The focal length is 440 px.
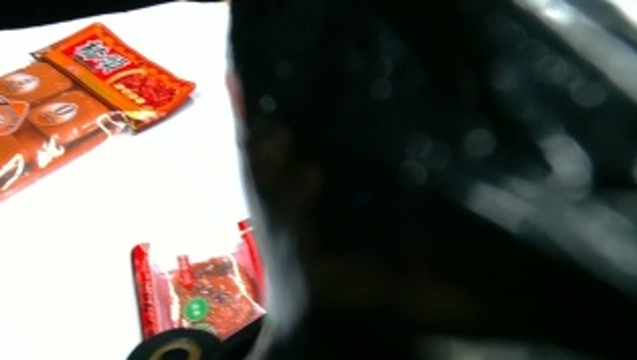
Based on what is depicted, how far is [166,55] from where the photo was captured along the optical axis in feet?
1.786

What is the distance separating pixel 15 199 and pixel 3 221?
0.023m

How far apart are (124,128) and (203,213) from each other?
0.461 feet

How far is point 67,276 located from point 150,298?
7.3cm

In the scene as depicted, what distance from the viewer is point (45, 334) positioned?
1.053ft

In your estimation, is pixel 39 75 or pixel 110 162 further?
pixel 39 75

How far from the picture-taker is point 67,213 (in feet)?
1.271

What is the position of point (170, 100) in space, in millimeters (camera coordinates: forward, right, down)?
(480, -158, -86)

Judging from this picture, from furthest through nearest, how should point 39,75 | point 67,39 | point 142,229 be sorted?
point 67,39
point 39,75
point 142,229

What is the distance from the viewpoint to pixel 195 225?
15.25 inches

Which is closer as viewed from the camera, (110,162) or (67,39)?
(110,162)

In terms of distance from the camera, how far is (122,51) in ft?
1.744

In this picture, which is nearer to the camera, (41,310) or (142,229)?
(41,310)

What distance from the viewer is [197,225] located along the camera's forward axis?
38.7cm

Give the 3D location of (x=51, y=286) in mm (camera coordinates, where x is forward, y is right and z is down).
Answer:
(345, -200, 80)

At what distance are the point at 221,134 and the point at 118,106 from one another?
107 mm

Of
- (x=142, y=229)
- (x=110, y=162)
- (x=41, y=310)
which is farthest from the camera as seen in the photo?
(x=110, y=162)

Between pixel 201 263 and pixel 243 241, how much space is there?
0.040 metres

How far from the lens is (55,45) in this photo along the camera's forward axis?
523 mm

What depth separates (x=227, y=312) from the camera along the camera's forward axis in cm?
31.7

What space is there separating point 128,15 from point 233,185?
1.108ft

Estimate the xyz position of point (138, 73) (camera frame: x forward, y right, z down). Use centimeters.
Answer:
(50.5, -20.2, -12.0)

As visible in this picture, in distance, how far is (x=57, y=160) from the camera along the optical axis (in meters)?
0.417
